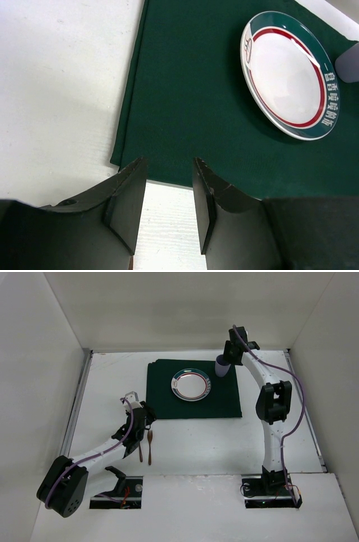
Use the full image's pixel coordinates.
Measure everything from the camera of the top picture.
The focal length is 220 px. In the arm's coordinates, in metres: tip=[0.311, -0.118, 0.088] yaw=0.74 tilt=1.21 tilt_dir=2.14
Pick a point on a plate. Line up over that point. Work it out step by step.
Plate: pixel (286, 74)
Going straight down, the gripper lands at: (142, 175)
Gap right in the image ≈ 0.211 m
Gap up in the image ≈ 0.160 m
Image right, in the arm's axes = (cos(yaw), sin(yaw)) = (cos(0.74), sin(0.74)) = (0.738, 0.674)
Image up, in the arm's axes = (-sin(yaw), cos(yaw)) = (-0.674, 0.738)
Move = gap right * image right + gap up * image up = 0.211 * (0.738, 0.674) + 0.160 * (-0.674, 0.738) = (0.048, 0.260) m
Target = tip + move = (0.311, -0.118) + (0.048, 0.260) = (0.359, 0.142) m
Distance to move = sqrt(0.048^2 + 0.260^2) = 0.264 m
Lined up to begin with (within 0.02 m)? 0.264 >= 0.02, so no
